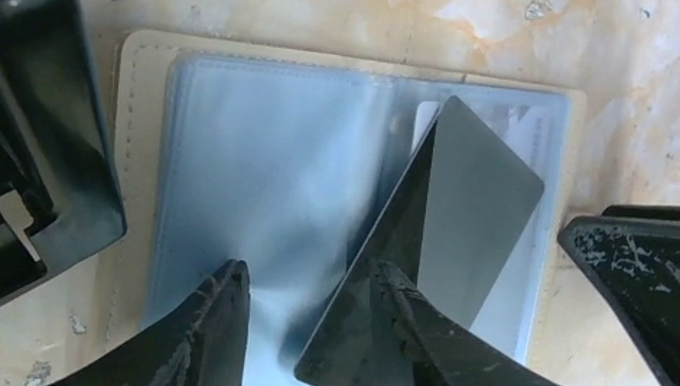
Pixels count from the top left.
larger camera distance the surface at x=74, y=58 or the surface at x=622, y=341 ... The surface at x=622, y=341
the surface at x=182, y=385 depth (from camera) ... 8 centimetres
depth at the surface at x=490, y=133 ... 18 centimetres
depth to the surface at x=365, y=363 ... 17 centimetres
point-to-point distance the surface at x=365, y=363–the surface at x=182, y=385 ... 10 centimetres
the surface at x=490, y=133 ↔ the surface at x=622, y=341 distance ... 14 centimetres
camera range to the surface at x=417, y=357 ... 9 centimetres
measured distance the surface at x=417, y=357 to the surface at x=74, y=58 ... 6 centimetres
